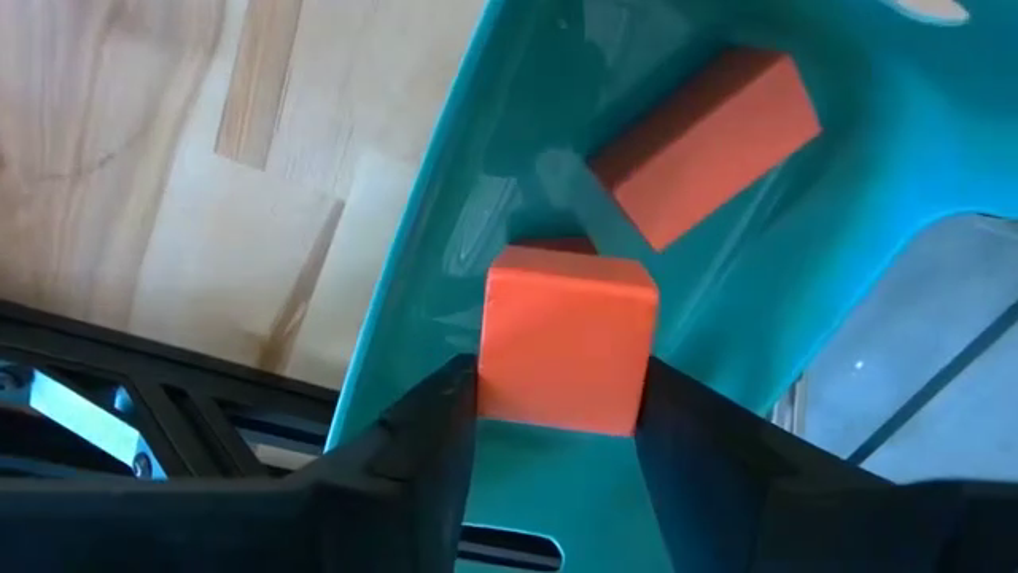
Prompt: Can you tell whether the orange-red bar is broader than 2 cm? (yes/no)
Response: Yes

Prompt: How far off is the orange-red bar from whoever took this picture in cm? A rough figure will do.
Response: 15

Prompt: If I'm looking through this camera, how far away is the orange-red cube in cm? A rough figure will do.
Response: 9

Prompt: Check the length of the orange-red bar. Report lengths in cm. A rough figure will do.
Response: 6

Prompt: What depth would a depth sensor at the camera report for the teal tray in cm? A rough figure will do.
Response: 18

